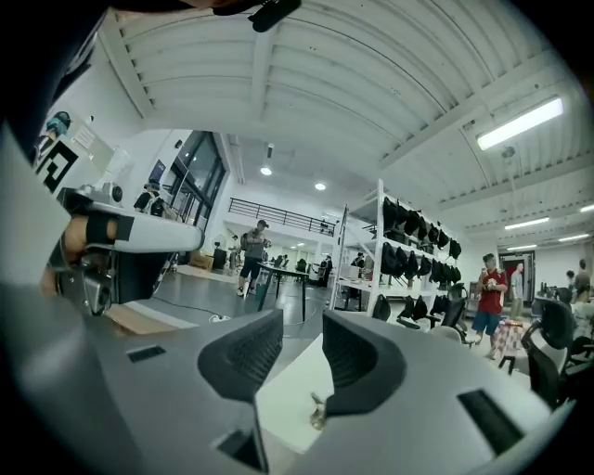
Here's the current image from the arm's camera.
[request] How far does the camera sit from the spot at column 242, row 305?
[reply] That's 214 cm.
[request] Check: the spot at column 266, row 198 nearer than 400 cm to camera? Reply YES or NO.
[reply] NO
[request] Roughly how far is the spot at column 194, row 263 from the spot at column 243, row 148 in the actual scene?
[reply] Close to 473 cm.
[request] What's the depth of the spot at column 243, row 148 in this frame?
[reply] Around 474 cm.
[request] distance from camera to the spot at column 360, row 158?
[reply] The depth is 190 cm.
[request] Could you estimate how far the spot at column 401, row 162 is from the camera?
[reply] About 163 cm from the camera.
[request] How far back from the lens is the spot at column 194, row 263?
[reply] Maybe 440 cm.
